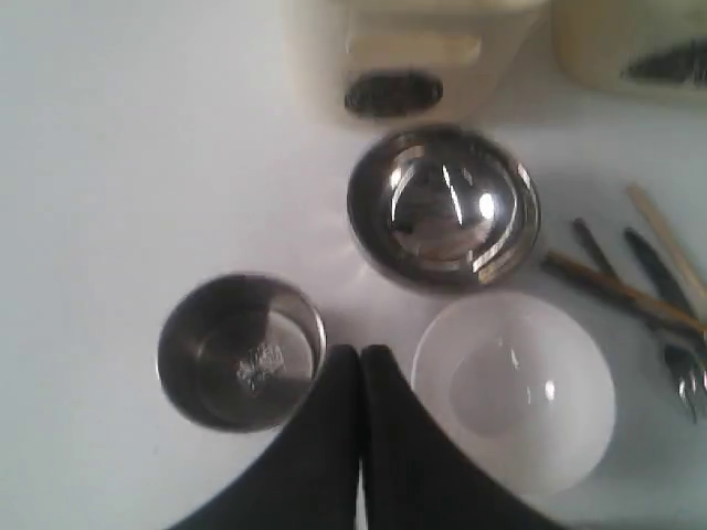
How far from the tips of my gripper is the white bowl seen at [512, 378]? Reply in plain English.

The distance separating the white bowl seen at [512, 378] from the fingertips is 26.7cm.

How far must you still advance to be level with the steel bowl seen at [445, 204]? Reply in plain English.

The forward distance from the fingertips along the gripper's axis to the steel bowl seen at [445, 204] is 24.2cm.

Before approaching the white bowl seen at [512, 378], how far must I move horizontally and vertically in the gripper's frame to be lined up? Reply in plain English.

In the tool frame, pointing the fingers straight at the white bowl seen at [512, 378] calls for a shift of 10.4cm to the right and 13.9cm down.

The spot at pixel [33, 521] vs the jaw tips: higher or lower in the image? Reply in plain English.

In the image, the spot at pixel [33, 521] appears lower than the jaw tips.

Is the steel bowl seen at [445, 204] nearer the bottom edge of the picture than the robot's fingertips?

No.

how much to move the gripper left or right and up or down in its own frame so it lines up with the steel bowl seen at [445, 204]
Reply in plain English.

The alignment correction needed for the steel bowl seen at [445, 204] in the gripper's frame is 6.0cm to the right and 3.1cm down.

